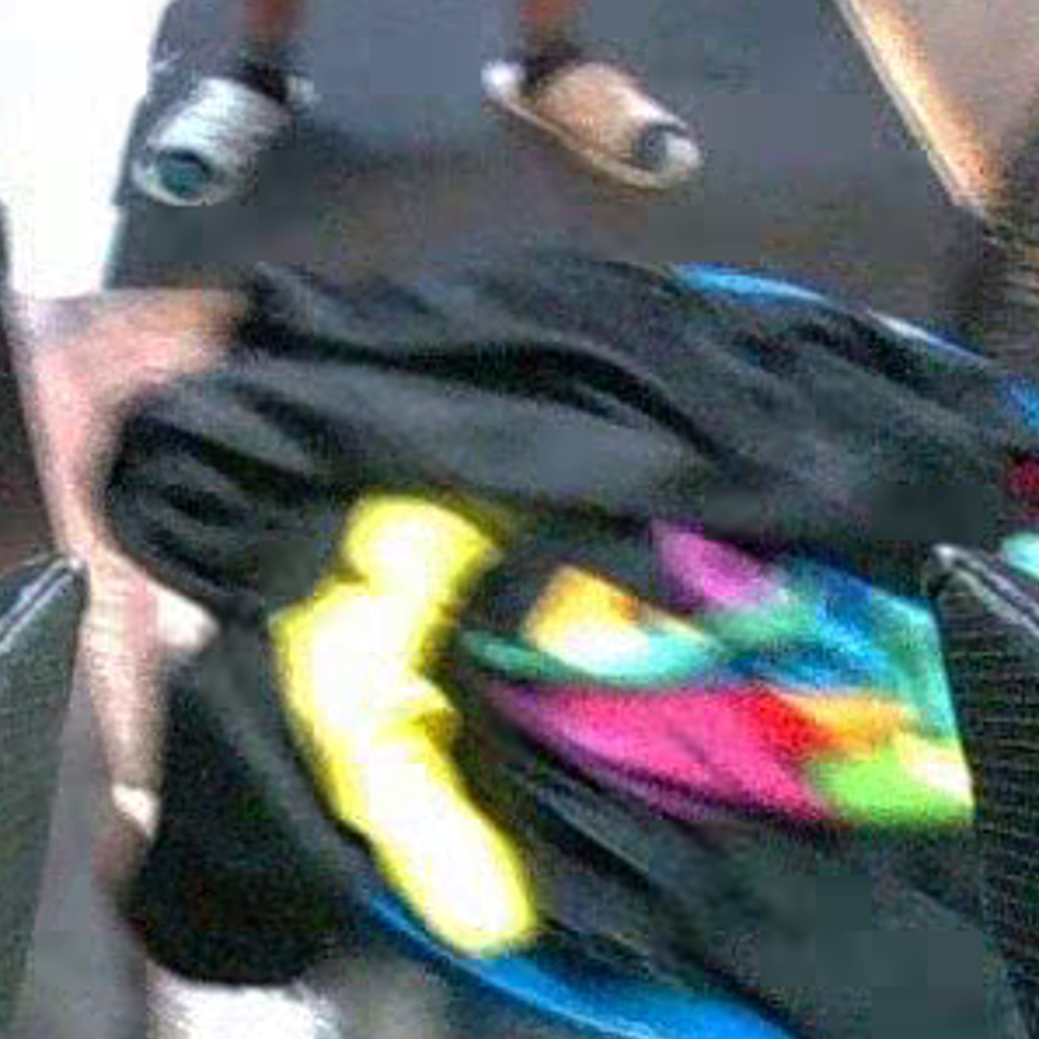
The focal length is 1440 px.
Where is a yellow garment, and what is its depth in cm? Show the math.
Position in the image: (357, 646)
Edge pixels: (374, 501), (417, 913)
Size in the image = √((417 − 374)² + (913 − 501)²) = 414 px
Actual size ≈ 10.7 cm
Depth = focal length × actual size / size in the image = 1440 × 10.7 / 414 = 37.2 cm
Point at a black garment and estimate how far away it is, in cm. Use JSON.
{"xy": [542, 385], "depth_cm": 41.1}
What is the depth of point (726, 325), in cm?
50.0
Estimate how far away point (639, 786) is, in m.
0.345
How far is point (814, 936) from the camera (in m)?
0.329
